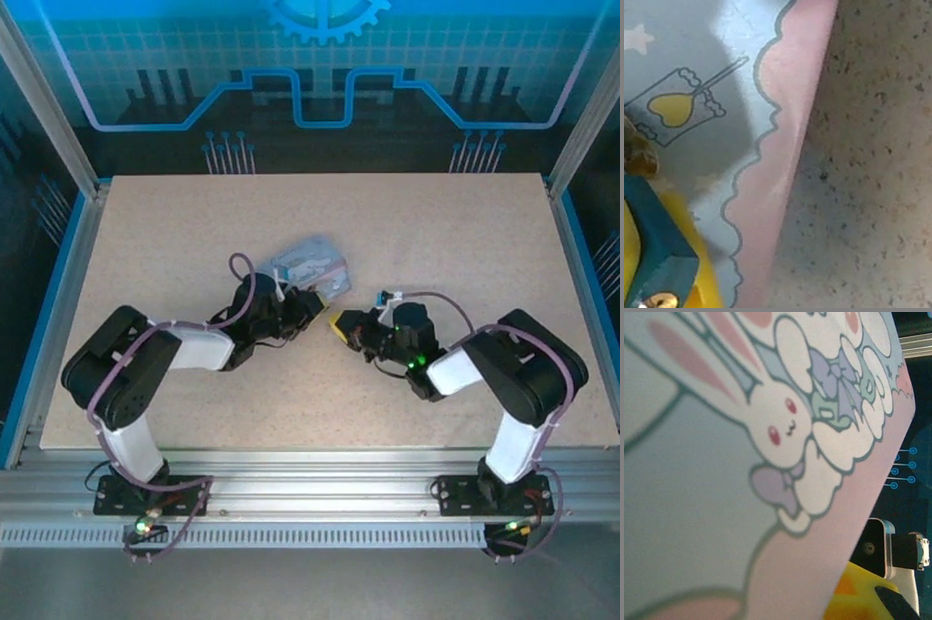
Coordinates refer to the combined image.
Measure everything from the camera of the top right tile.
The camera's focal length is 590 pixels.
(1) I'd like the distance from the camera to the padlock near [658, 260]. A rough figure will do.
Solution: Somewhere near 10 cm.
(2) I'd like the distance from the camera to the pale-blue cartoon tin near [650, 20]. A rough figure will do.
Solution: Somewhere near 11 cm.
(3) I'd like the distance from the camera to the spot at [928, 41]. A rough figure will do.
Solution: Somewhere near 16 cm.
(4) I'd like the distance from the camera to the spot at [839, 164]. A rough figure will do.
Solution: Somewhere near 21 cm.
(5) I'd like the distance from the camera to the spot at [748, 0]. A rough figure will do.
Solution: Somewhere near 10 cm.
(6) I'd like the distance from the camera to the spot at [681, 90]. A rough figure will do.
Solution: Somewhere near 12 cm.
